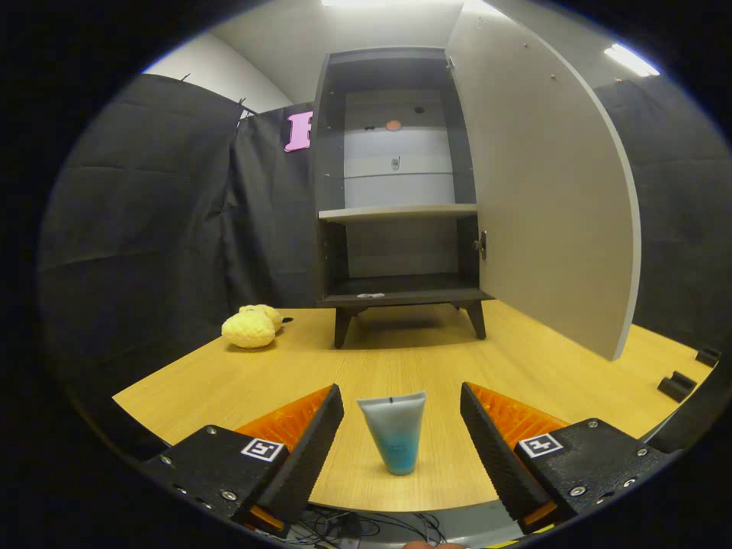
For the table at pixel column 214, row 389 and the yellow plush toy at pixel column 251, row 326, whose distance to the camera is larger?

The yellow plush toy

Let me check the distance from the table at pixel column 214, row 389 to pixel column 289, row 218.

813 mm

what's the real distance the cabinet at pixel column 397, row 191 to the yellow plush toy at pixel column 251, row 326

616 mm

